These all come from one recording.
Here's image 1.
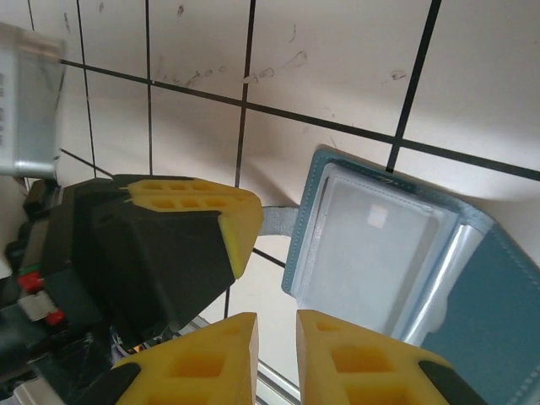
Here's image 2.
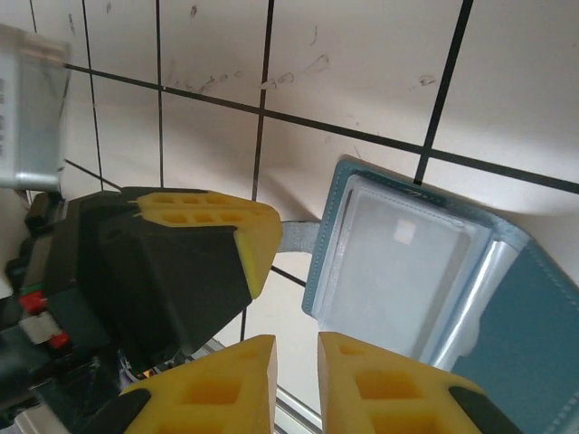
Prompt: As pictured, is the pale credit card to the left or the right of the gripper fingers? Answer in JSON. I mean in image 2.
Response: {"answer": "right"}

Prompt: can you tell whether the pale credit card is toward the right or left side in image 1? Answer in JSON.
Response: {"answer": "right"}

